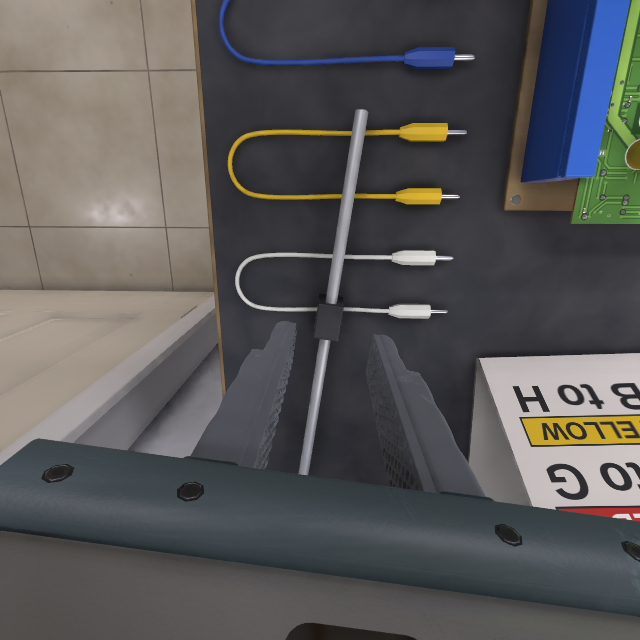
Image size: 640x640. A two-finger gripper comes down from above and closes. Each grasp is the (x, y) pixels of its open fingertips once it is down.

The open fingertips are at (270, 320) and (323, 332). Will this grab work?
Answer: No

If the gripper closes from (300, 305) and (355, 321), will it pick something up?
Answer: Yes

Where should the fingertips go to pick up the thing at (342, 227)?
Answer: [[302, 309], [355, 315]]

